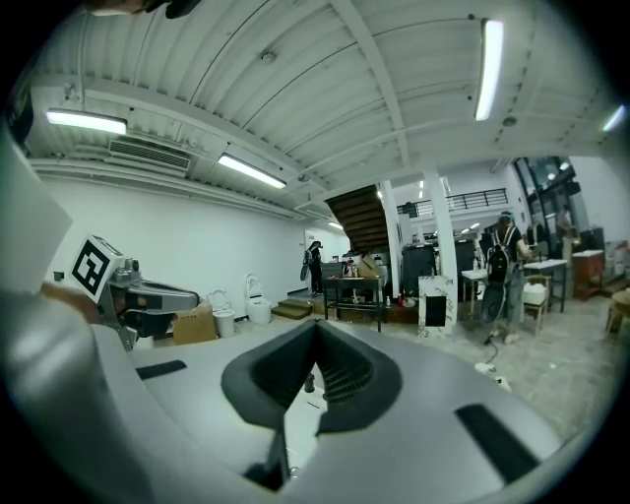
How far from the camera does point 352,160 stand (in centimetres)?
237.1

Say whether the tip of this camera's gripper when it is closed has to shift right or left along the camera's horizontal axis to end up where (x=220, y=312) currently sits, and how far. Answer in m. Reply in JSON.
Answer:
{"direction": "left", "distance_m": 1.638}

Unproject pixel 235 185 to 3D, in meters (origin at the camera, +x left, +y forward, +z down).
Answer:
(1.724, 2.795, -1.364)

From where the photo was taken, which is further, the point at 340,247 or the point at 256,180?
the point at 340,247

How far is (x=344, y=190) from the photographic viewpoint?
9.792ft

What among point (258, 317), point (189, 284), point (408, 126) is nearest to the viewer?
point (408, 126)

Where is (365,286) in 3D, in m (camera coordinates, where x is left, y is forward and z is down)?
(-0.723, 2.108, 0.553)

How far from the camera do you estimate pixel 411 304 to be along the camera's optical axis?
2.133 meters

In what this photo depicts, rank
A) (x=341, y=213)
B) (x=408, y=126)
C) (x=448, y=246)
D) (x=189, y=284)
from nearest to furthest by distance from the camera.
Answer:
(x=408, y=126) → (x=448, y=246) → (x=189, y=284) → (x=341, y=213)

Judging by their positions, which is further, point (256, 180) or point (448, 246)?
point (256, 180)

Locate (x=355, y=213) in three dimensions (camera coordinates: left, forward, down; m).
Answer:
(-1.022, 3.771, -0.958)

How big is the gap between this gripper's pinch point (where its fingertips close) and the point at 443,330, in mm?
2358

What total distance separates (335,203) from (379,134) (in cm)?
206.9

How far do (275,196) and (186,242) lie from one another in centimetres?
222.8

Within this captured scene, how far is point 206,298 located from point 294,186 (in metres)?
2.888

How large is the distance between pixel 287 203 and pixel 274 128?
2474 millimetres

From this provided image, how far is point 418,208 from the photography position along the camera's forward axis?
6.801m

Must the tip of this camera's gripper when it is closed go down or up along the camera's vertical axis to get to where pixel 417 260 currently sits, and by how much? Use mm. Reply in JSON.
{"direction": "down", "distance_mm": 134}

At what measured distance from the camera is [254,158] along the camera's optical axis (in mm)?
2081

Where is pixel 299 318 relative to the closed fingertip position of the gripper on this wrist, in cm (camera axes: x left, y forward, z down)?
(34.8, 281.0, 137.8)

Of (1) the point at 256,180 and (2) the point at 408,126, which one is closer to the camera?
(2) the point at 408,126

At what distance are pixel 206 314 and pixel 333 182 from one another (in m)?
3.337

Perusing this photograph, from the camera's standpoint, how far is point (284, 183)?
2400 mm

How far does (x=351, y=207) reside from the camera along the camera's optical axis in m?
3.678

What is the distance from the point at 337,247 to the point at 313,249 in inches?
117.08

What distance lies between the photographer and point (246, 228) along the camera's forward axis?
3219 millimetres

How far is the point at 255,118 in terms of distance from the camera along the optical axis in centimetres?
135.2
